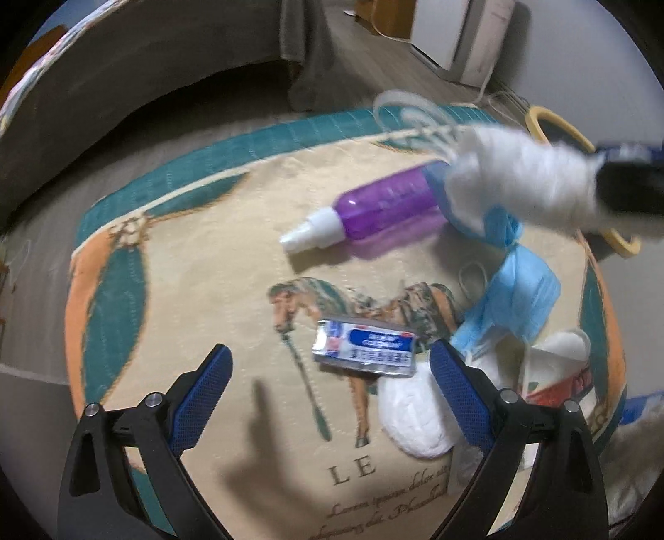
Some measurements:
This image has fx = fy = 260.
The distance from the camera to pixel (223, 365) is 4 inches.
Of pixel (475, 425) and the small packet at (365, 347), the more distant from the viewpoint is the small packet at (365, 347).
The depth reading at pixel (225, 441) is 5 inches.
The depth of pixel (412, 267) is 6 inches.
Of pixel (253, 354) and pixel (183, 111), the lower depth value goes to pixel (253, 354).
